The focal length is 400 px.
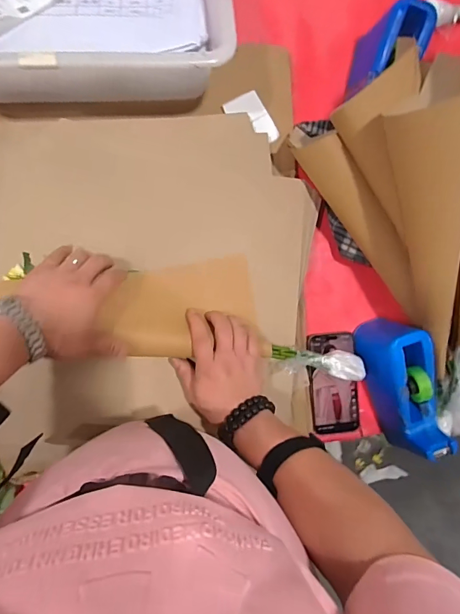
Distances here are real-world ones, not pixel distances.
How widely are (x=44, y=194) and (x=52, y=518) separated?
15.94 inches

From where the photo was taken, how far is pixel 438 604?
28.8cm

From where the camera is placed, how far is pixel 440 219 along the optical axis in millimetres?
484

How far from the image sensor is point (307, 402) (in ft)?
2.095

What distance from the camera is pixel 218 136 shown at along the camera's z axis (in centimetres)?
59.2

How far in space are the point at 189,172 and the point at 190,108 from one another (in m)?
0.102

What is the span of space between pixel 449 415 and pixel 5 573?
2.105 feet

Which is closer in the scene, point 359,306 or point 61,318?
point 61,318

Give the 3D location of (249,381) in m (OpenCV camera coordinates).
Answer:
(0.026, 0.097, 0.524)

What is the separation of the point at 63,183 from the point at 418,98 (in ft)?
1.554

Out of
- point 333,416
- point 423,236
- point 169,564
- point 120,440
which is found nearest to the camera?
point 169,564

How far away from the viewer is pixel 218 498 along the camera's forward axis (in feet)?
1.123

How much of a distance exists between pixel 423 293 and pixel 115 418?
46.8 cm

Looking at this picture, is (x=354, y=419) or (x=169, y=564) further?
(x=354, y=419)

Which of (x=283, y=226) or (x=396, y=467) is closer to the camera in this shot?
(x=283, y=226)

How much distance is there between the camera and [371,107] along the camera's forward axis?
48.0cm

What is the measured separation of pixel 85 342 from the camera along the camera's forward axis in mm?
445

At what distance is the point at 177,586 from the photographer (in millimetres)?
242

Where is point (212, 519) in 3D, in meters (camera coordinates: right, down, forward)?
(-0.012, 0.150, 0.290)

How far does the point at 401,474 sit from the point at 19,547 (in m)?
1.586

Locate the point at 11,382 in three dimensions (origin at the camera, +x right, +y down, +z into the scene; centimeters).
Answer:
(-30.8, 10.5, 55.9)

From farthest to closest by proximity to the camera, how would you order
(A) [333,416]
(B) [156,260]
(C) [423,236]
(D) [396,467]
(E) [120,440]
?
1. (D) [396,467]
2. (A) [333,416]
3. (B) [156,260]
4. (C) [423,236]
5. (E) [120,440]

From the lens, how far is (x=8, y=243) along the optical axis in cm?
52.4
